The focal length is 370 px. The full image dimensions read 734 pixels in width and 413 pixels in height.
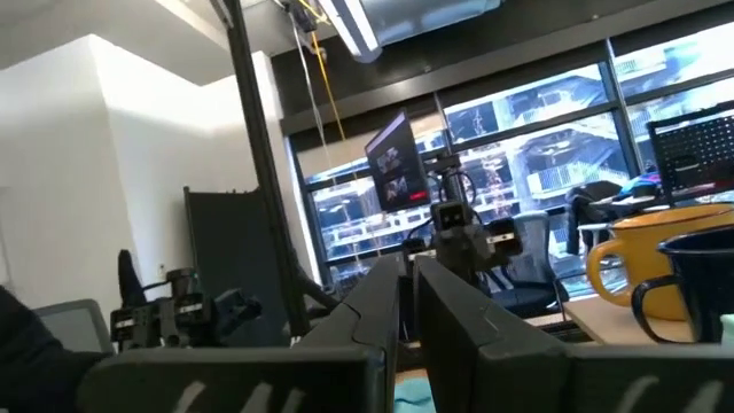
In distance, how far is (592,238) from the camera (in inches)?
124.69

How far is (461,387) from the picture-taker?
0.07 meters

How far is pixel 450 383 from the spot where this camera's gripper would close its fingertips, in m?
0.04

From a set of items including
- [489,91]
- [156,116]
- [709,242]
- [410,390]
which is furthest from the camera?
[489,91]

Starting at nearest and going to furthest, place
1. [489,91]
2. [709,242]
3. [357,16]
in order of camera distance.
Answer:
[709,242] → [357,16] → [489,91]

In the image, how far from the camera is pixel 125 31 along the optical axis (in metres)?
3.07

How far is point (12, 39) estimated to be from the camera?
302.2 cm

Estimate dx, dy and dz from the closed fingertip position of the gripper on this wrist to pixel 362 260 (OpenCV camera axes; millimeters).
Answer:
(-118, 538, 3762)

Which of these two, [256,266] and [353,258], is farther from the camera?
[353,258]

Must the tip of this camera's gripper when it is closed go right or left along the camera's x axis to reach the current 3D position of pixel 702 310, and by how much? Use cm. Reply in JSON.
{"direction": "right", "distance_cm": 22.2}

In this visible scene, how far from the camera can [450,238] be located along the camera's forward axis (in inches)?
23.50

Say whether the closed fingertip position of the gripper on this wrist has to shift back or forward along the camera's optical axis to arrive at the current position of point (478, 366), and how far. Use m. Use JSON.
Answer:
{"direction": "back", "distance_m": 0.050}

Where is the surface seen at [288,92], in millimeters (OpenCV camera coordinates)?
(-917, -1242, 4012)

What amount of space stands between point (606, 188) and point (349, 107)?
2.53 metres

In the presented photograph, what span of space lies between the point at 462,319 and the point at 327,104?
403.5 cm

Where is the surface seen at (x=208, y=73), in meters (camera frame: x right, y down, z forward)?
(-1.704, -1.375, 3.815)

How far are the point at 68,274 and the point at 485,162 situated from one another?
3.73 metres

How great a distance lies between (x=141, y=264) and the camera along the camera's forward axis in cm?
283.2

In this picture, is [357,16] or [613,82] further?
[613,82]

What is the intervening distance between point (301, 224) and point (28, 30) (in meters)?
2.75

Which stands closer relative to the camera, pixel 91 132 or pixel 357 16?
pixel 357 16

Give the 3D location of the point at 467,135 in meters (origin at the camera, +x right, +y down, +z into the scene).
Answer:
(0.944, -0.717, 3.736)

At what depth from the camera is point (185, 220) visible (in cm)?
331.8

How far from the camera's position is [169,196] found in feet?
10.58

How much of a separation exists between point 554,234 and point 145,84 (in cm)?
400.7

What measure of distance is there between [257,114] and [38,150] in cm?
327.9

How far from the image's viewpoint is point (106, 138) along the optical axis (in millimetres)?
2887
